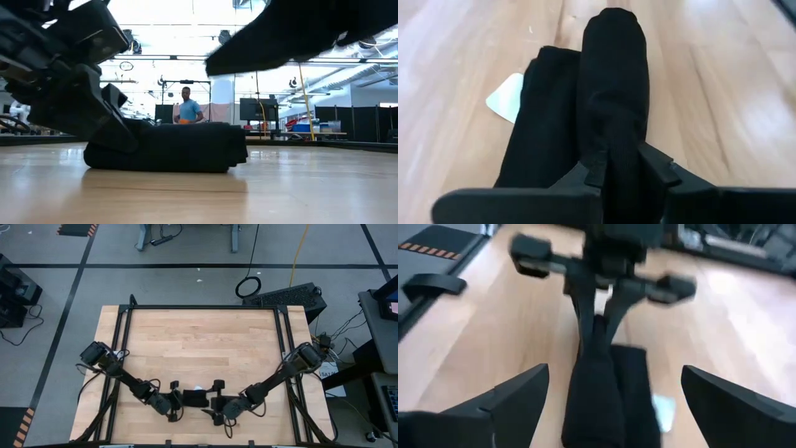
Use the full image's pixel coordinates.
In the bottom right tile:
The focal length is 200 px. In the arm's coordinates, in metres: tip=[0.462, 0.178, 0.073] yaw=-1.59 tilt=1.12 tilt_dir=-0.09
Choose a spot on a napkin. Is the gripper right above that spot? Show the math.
Napkin: at (603, 392)
Spot straight below the gripper: (600, 414)
Offset right in the image ≈ 0.003 m
Offset up in the image ≈ 0.018 m
Image right, in the arm's axes = (cos(yaw), sin(yaw)) = (cos(-1.59), sin(-1.59)) = (-0.019, -1.000)
Image up, in the arm's axes = (-sin(yaw), cos(yaw)) = (1.000, -0.019)
Move = offset right × image right + offset up × image up = 0.003 × (-0.019, -1.000) + 0.018 × (1.000, -0.019) = (0.018, -0.003) m
Goal = tip + move = (0.462, 0.178) + (0.018, -0.003) = (0.480, 0.175) m
Distance to move = √(0.018² + (-0.003)²) = 0.018 m
Lined up (within 0.02 m)? 0.018 < 0.02, so yes
